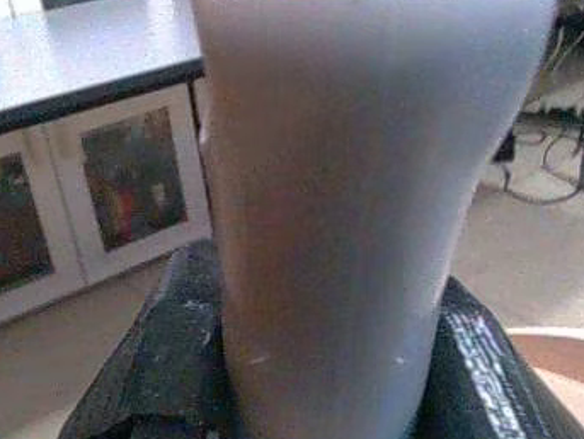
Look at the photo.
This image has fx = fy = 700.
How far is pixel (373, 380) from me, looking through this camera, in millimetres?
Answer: 62mm
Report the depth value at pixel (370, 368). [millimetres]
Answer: 61mm
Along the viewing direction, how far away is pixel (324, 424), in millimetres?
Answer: 65mm
